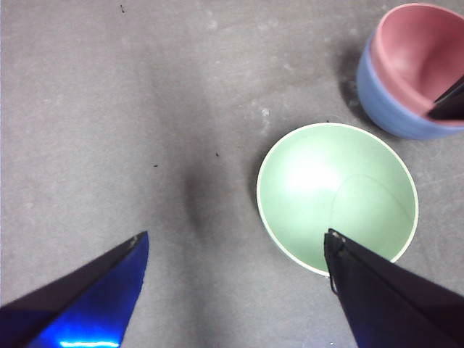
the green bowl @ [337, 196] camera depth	37.0 cm
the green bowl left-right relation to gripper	right
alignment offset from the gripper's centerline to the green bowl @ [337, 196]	11.1 cm to the right, 8.2 cm down
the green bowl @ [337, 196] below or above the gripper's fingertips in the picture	above
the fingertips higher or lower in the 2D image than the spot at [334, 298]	higher
